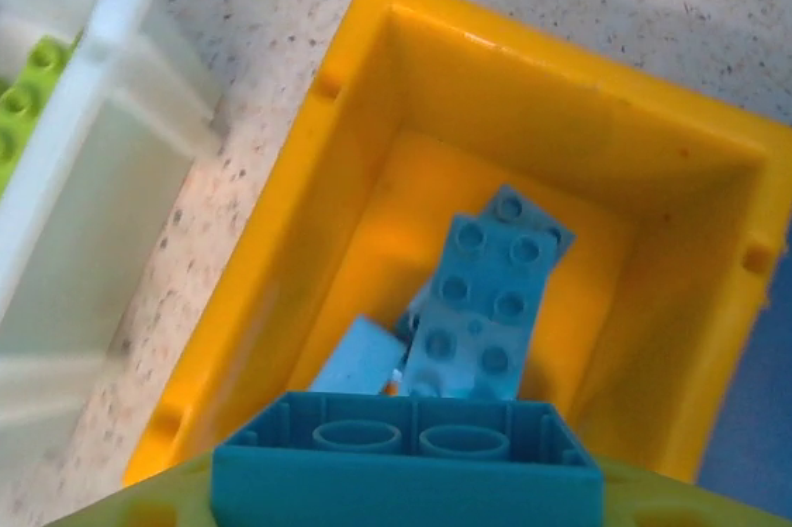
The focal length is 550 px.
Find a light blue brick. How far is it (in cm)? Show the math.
Location: (367, 356)
Edges: (335, 351), (384, 384)
Apparent span = sqrt((384 - 335)^2 + (384 - 351)^2) = 59 px
Physical span: about 1.8 cm
Depth = focal length * physical span / apparent span = 550 * 1.8 / 59 = 16.8 cm
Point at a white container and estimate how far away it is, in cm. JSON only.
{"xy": [48, 283], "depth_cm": 14.6}
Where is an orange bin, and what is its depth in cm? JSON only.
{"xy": [439, 103], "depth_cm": 17.5}
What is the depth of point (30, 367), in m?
0.149
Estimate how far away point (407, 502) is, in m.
0.056
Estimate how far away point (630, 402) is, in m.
0.151
